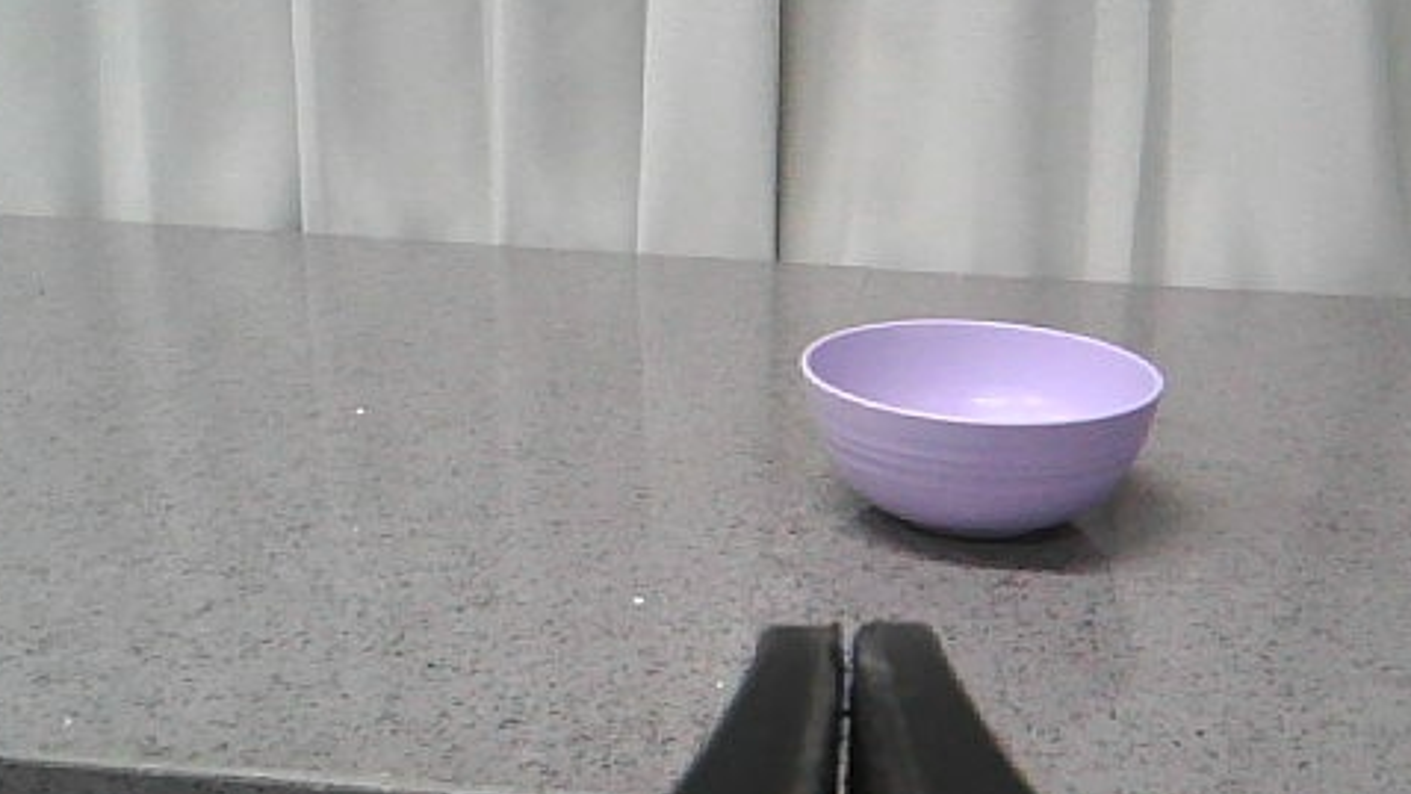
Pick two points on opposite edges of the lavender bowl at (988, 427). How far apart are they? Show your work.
True size ≈ 11.4 cm
Edge pixels: (819, 427), (1149, 427)
Size in pixels = 1149 - 819 = 330 px
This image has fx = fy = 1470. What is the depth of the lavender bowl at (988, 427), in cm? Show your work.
Distance from the camera = focal length · true size / size in pixels = 1470 · 11.4 / 330 = 50.8 cm
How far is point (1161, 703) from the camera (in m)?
0.425
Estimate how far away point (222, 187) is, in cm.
100.8
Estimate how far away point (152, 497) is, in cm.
54.4
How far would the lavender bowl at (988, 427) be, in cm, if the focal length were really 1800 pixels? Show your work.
Distance from the camera = focal length · true size / size in pixels = 1800 · 11.4 / 330 = 62.2 cm
